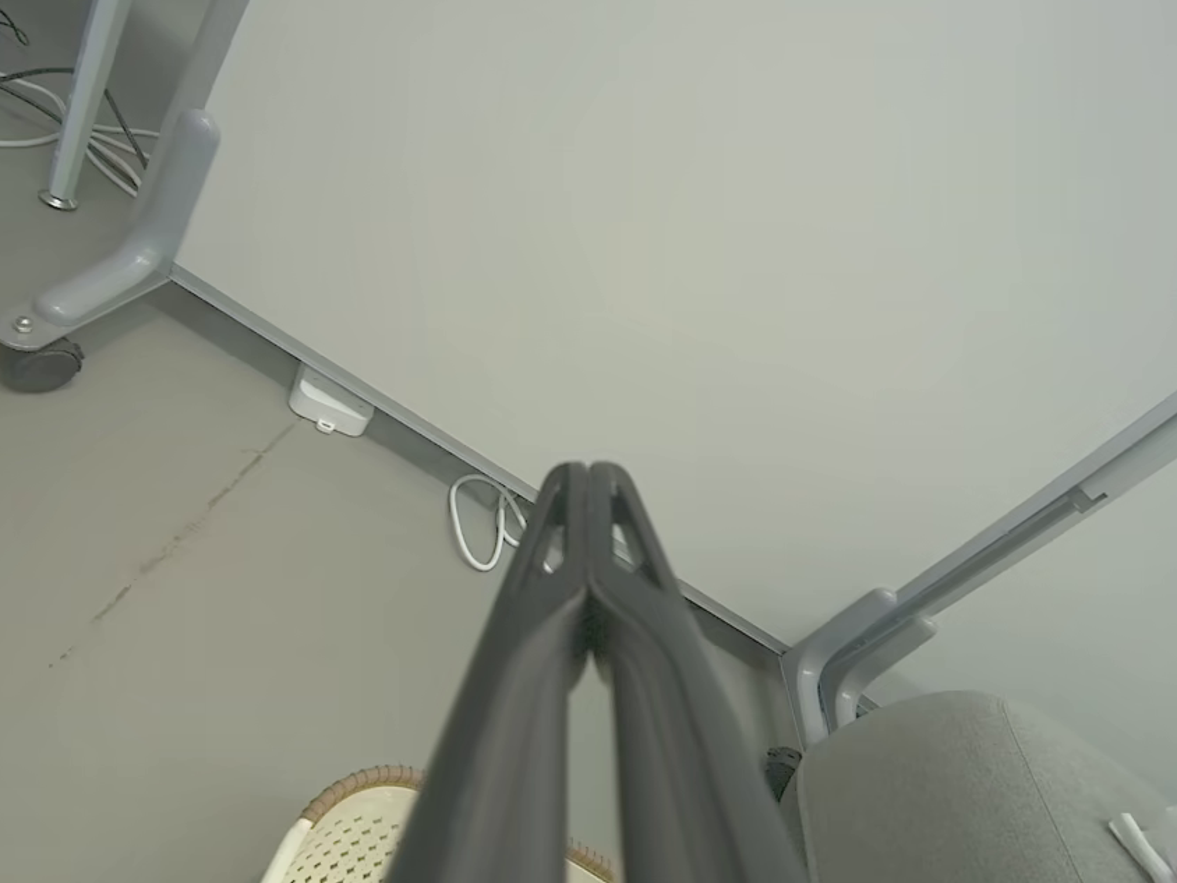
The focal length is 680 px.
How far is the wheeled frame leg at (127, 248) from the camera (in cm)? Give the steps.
Actual size ≈ 28.4 cm
Edge pixels: (8, 381), (215, 151)
Size in the image = √((215 - 8)² + (381 - 151)²) = 309 px
Distance from the camera = focal length × actual size / size in the image = 680 × 28.4 / 309 = 62.5 cm
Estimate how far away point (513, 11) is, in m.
0.578
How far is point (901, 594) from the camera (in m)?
0.892
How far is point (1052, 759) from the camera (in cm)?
57.2
